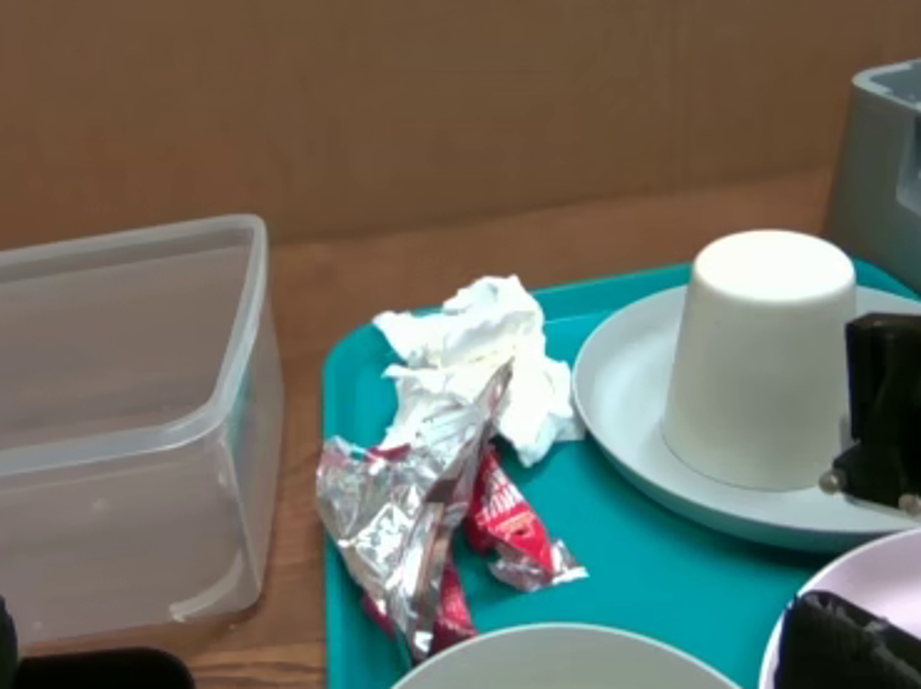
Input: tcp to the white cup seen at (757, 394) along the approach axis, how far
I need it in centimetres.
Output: 19.1 cm.
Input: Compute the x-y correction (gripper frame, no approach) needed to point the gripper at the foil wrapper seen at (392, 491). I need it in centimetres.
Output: Left by 0.2 cm / down by 10.7 cm.
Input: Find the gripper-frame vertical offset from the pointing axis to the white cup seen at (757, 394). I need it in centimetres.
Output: Down by 8.0 cm.
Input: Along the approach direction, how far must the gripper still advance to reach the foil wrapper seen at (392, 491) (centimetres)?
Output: 16.8 cm.
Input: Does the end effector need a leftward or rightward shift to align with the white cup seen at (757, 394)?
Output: Right.
